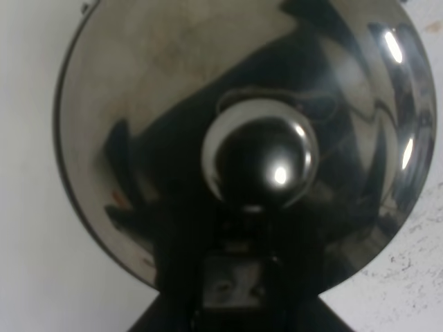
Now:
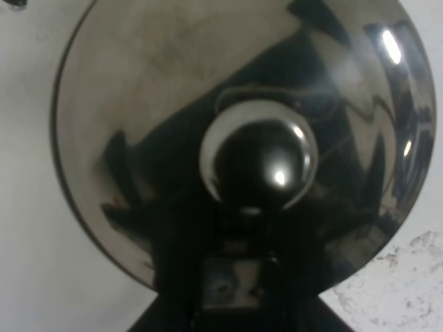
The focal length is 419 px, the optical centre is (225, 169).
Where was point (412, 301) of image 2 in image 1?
[394, 256]
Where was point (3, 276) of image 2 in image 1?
[68, 229]
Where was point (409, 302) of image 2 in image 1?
[391, 257]
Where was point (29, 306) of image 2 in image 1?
[88, 254]
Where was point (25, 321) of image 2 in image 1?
[83, 266]
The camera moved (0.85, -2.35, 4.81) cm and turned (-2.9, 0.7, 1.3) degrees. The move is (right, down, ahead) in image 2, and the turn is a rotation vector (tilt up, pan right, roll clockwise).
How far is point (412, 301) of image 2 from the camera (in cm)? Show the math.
Same point in image 1: (394, 256)
Lens distortion: small
With the camera's turn undone = (394, 256) rotated by (2.9, -0.7, -1.3) degrees = (388, 230)
Shift in y = 230 - 301 = -71 px
Pixels from centre = 230 - 169 = 61 px
Depth = (focal length * move down - pixels from centre * move ahead) / shift = (419 * (-2.35) - 61 * 4.81) / (-71) = (-984.65 - 293.41) / (-71) = -1278.06 / (-71) = 18.0 cm
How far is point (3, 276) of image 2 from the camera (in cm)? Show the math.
Same point in image 1: (68, 229)
Lens distortion: small
With the camera's turn undone = (68, 229) rotated by (2.9, -0.7, -1.3) degrees = (64, 211)
Shift in y = 211 - 276 = -65 px
Pixels from centre = 211 - 169 = 42 px
Depth = (focal length * move down - pixels from centre * move ahead) / shift = (419 * (-2.35) - 42 * 4.81) / (-65) = (-984.65 - 202.02) / (-65) = -1186.67 / (-65) = 18.3 cm
